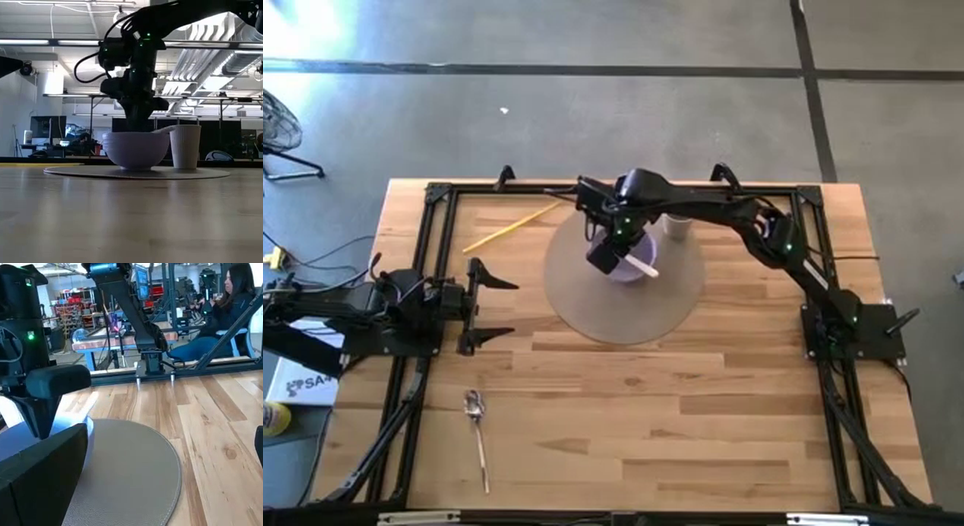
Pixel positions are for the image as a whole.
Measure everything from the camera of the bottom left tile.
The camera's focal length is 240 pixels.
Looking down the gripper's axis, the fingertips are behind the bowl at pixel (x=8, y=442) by 21.0 cm.
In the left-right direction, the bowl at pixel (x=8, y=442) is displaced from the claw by 23.1 cm left.
